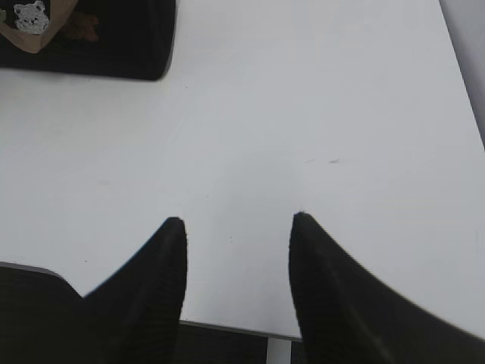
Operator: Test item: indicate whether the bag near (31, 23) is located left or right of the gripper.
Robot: left
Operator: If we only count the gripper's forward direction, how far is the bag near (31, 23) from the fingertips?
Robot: approximately 32.1 cm
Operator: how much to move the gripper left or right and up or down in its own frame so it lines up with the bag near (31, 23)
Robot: 21.0 cm to the left / 5.0 cm up
